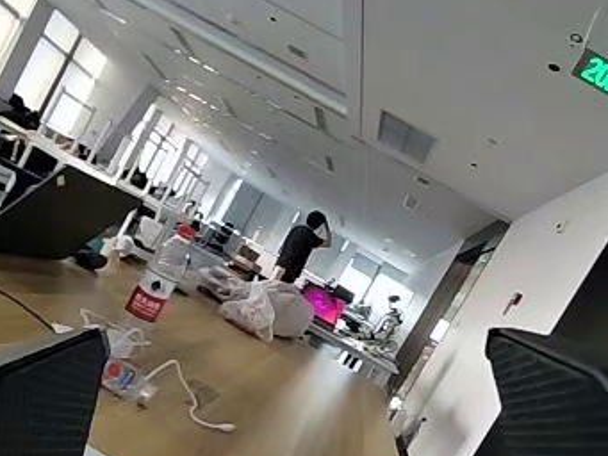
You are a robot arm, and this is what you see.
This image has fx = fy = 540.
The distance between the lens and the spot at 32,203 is 94 cm.
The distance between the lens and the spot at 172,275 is 96 cm.
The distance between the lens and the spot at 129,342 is 81 cm.
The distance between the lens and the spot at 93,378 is 9 cm.
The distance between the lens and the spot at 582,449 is 7 cm.
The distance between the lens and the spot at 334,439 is 95 cm.
